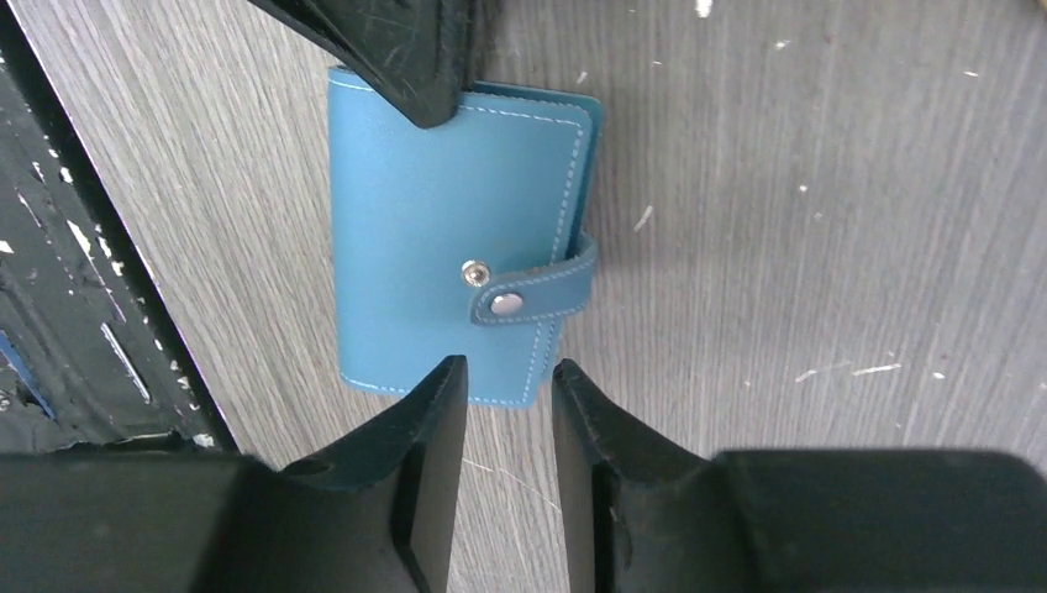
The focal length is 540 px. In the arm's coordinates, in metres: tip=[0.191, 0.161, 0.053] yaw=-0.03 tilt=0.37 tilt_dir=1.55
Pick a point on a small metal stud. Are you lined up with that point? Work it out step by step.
Small metal stud: at (474, 268)
Where the gripper would land: (506, 349)
Error right in the image ~ -0.009 m
Error up in the image ~ 0.023 m
Image right, in the arm's axes = (cos(yaw), sin(yaw)) = (cos(-0.03), sin(-0.03)) = (1.000, -0.030)
Image up, in the arm's axes = (-sin(yaw), cos(yaw)) = (0.030, 1.000)
Move = error right * image right + error up * image up = -0.009 * (1.000, -0.030) + 0.023 * (0.030, 1.000) = (-0.008, 0.023) m
Target = tip + move = (0.191, 0.161) + (-0.008, 0.023) = (0.183, 0.184) m
Length of the move = sqrt((-0.008)**2 + 0.023**2) = 0.024 m
Lined up (within 0.02 m)? 0.024 >= 0.02, so no
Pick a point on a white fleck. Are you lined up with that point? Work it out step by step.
White fleck: at (888, 367)
Where the gripper would land: (506, 349)
Error right in the image ~ 0.146 m
Error up in the image ~ -0.032 m
Image right, in the arm's axes = (cos(yaw), sin(yaw)) = (cos(-0.03), sin(-0.03)) = (1.000, -0.030)
Image up, in the arm's axes = (-sin(yaw), cos(yaw)) = (0.030, 1.000)
Move = error right * image right + error up * image up = 0.146 * (1.000, -0.030) + (-0.032) * (0.030, 1.000) = (0.145, -0.036) m
Target = tip + move = (0.191, 0.161) + (0.145, -0.036) = (0.336, 0.125) m
Length of the move = sqrt(0.145**2 + (-0.036)**2) = 0.149 m
Lined up (within 0.02 m)? 0.149 >= 0.02, so no
